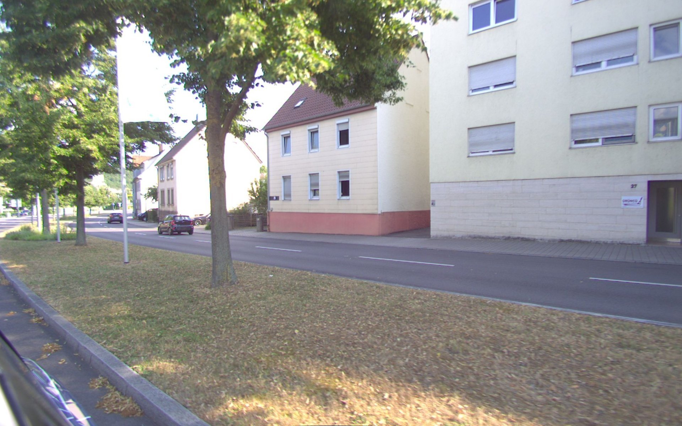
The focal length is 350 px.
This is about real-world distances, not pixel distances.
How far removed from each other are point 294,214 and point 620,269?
683 inches

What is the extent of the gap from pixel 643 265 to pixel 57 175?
18502mm

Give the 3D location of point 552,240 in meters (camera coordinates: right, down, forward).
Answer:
(8.45, 1.10, 13.81)

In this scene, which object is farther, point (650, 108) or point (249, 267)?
point (650, 108)

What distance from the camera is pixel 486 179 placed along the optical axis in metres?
15.3

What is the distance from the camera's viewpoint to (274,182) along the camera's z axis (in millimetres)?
24343

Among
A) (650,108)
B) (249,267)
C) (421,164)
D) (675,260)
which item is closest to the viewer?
(249,267)

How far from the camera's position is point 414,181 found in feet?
71.1

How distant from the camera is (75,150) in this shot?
1218cm

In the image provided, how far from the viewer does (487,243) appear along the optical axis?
14579 mm

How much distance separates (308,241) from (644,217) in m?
13.7

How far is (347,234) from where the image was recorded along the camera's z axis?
66.1ft

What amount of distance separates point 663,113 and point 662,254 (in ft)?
15.7

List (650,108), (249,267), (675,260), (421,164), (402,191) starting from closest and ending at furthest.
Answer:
1. (249,267)
2. (675,260)
3. (650,108)
4. (402,191)
5. (421,164)

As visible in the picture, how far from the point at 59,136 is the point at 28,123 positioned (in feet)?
3.04

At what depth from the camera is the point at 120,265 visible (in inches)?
392

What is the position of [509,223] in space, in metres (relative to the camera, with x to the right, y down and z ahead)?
(7.28, 0.47, 14.79)

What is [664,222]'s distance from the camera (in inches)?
511

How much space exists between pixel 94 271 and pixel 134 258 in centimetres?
234

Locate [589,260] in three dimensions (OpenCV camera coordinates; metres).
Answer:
(7.29, 1.37, 10.19)

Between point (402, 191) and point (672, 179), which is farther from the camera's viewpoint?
point (402, 191)

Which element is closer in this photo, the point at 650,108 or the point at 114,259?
the point at 114,259

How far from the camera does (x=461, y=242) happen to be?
50.3ft
